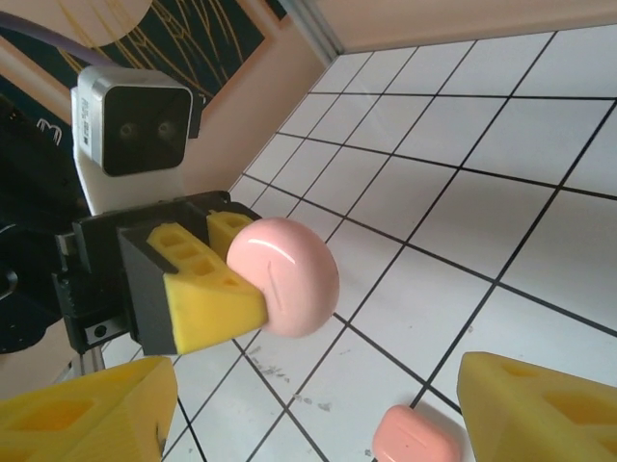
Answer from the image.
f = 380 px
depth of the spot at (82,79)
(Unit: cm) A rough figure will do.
15 centimeters
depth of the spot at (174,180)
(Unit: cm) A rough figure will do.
20 centimeters
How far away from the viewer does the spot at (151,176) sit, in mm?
187 millimeters
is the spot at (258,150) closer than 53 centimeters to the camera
nope
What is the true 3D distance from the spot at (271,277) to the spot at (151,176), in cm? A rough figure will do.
9 centimeters
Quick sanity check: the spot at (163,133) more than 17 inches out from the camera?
nope
